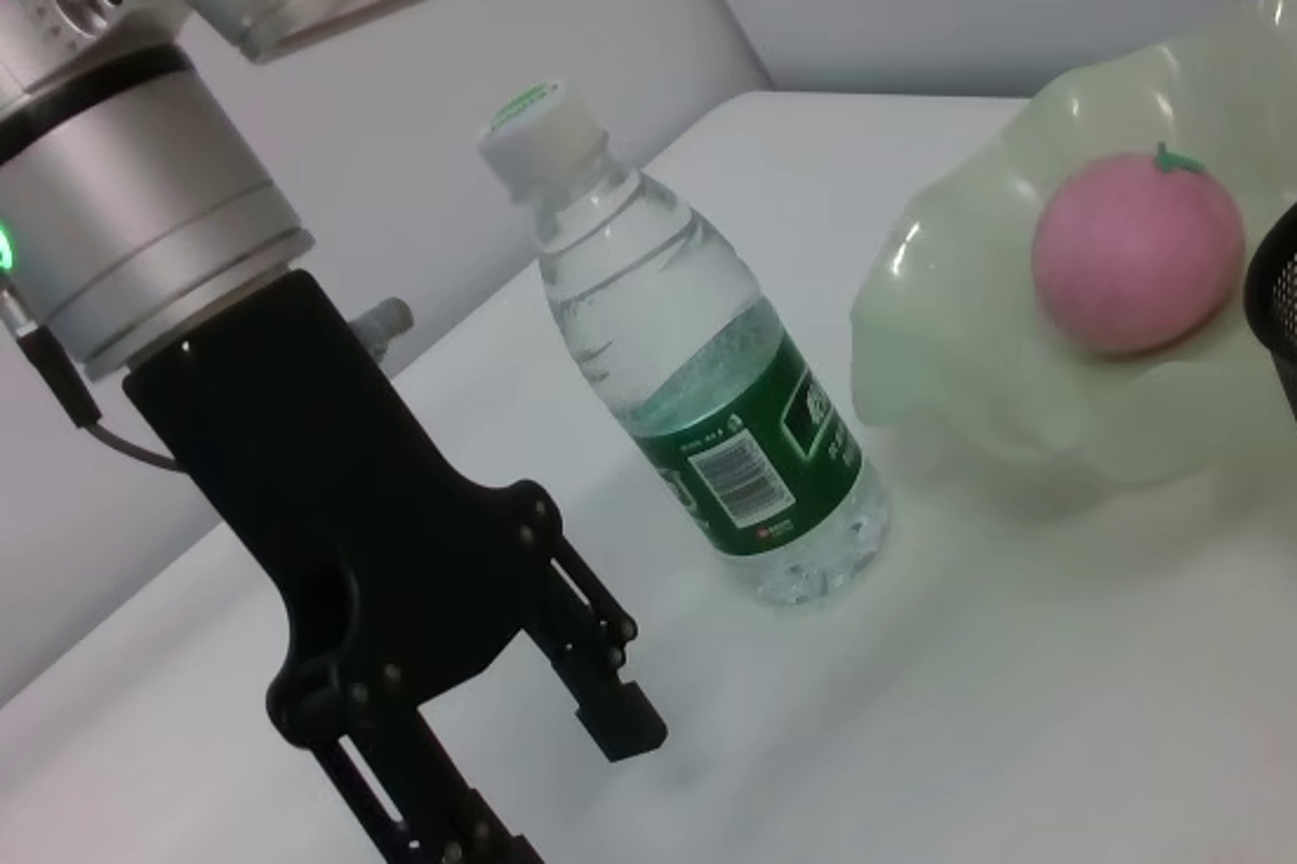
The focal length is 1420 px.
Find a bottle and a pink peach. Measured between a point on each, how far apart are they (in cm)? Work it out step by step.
Bottle: pixel (700, 434), depth ≈ 42.6 cm
Pink peach: pixel (1138, 234), depth ≈ 43.8 cm
Offset in the image plane ≈ 14.7 cm
Depth offset = 43.8 - 42.6 = 1.2 cm
Total distance = sqrt(offset in the image plane^2 + depth offset^2) = sqrt(14.7^2 + 1.2^2) = 14.7 cm
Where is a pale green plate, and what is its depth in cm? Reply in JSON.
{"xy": [989, 396], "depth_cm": 47.5}
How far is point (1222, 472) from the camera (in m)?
0.41
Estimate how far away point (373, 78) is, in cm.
80.2
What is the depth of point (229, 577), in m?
0.75
